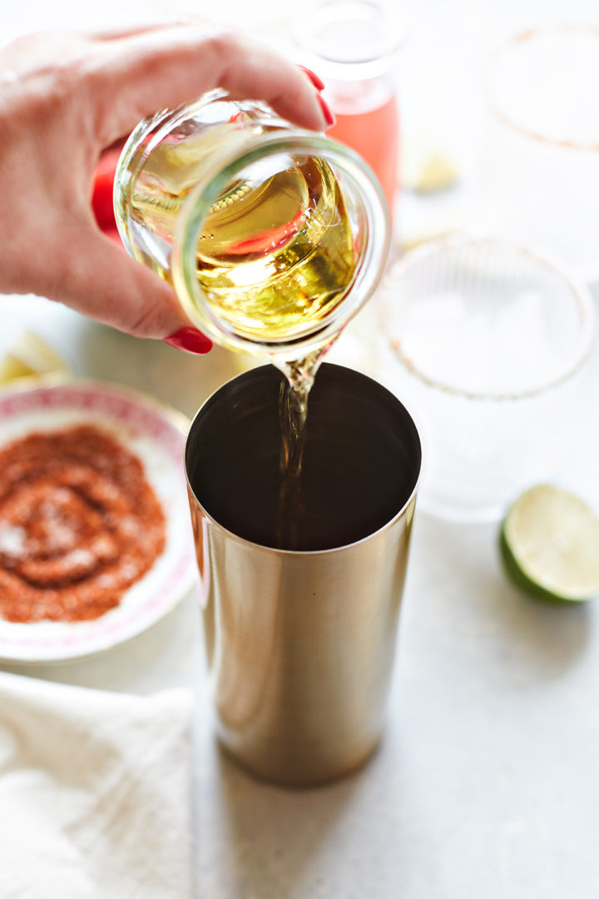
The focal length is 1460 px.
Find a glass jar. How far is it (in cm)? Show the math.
Pixel: (252, 225)
Edges: (134, 133), (360, 305)
Apparent size = √((360 − 134)² + (305 − 133)²) = 284 px
Real size ≈ 9.2 cm
Depth = focal length × real size ÷ apparent size = 1460 × 9.2 ÷ 284 = 47.3 cm
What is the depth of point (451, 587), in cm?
62.3
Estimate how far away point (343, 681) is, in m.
0.502
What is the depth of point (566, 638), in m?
0.607
